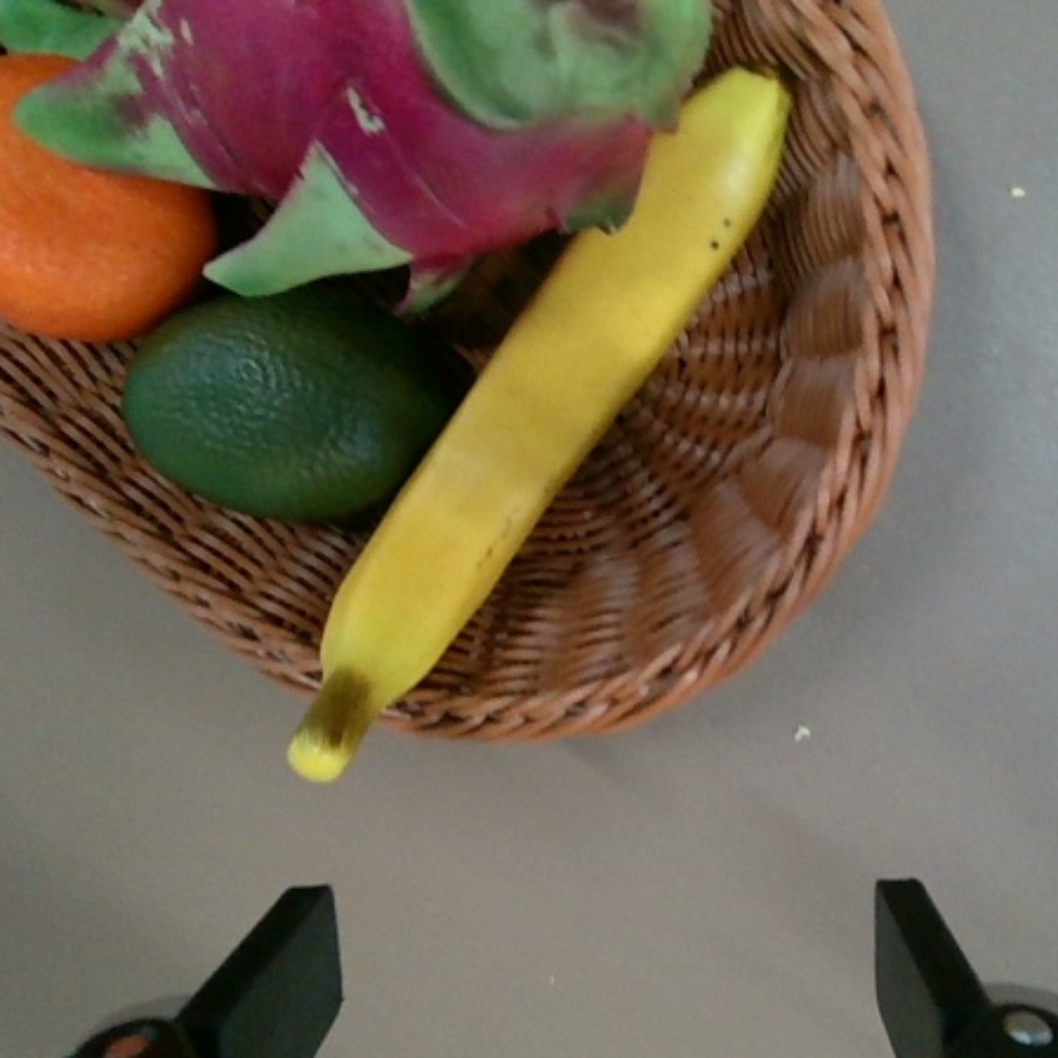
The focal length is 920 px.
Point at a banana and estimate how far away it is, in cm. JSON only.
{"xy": [623, 293], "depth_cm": 22.1}
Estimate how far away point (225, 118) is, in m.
0.172
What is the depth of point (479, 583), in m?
0.251
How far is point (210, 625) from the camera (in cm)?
26.7
